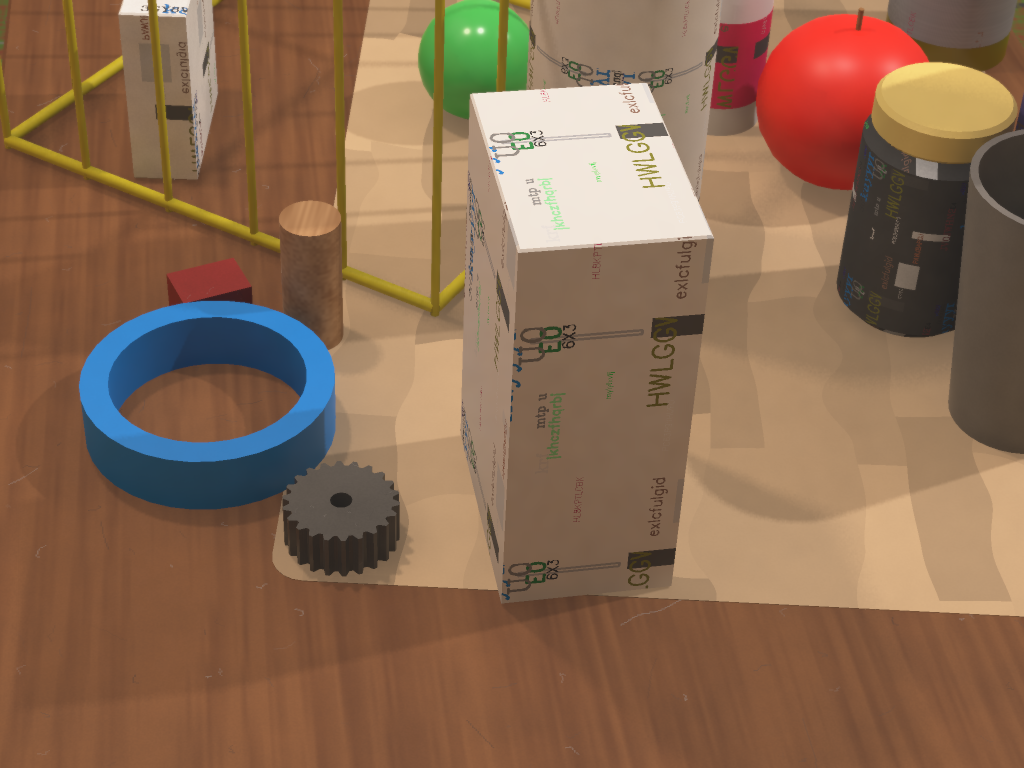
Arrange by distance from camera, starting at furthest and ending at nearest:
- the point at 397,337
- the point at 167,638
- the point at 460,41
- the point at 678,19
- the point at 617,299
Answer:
1. the point at 460,41
2. the point at 397,337
3. the point at 678,19
4. the point at 167,638
5. the point at 617,299

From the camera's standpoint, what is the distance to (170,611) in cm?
72.5

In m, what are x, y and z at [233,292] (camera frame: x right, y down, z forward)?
(-0.114, -0.038, 0.839)

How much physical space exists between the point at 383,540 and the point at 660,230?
0.560ft

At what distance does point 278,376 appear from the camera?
2.707ft

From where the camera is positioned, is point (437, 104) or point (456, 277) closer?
point (437, 104)

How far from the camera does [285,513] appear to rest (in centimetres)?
74.2

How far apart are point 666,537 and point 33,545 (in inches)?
9.10

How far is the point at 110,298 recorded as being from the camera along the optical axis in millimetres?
863

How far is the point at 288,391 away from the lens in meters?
0.82

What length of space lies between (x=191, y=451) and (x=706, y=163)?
1.050 feet

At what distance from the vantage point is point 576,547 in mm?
721

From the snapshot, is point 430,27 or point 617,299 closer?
point 617,299

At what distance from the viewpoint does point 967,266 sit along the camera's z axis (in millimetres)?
774

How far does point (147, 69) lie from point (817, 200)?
1.010ft

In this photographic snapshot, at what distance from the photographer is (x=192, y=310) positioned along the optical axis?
81.9 cm

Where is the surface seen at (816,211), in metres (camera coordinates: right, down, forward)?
(0.139, -0.079, 0.932)
